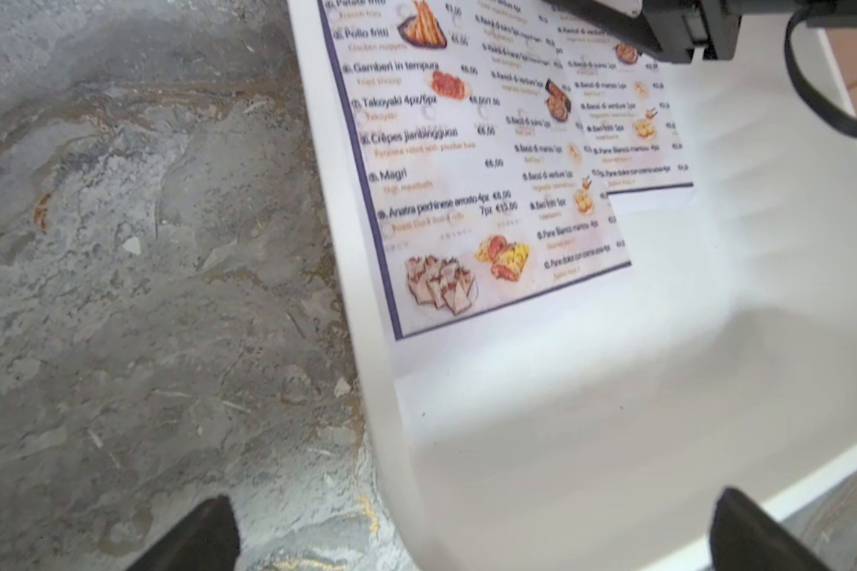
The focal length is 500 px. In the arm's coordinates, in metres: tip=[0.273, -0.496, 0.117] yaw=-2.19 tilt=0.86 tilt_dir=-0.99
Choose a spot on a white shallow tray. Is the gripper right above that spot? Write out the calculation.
White shallow tray: at (565, 427)
Where the gripper would land: (366, 461)
Offset right in the picture ~ 0.080 m
Offset up in the picture ~ 0.010 m
Picture right, in the arm's axes = (cos(yaw), sin(yaw)) = (cos(-2.19), sin(-2.19)) = (-0.580, -0.814)
Picture up, in the arm's axes = (-sin(yaw), cos(yaw)) = (0.814, -0.580)
Move = offset right * picture right + offset up * picture up = 0.080 * (-0.580, -0.814) + 0.010 * (0.814, -0.580) = (-0.038, -0.071) m
Goal = tip + move = (0.273, -0.496) + (-0.038, -0.071) = (0.235, -0.567) m
Length of the move = sqrt((-0.038)**2 + (-0.071)**2) = 0.081 m
Lined up (within 0.02 m)? 0.081 >= 0.02, so no
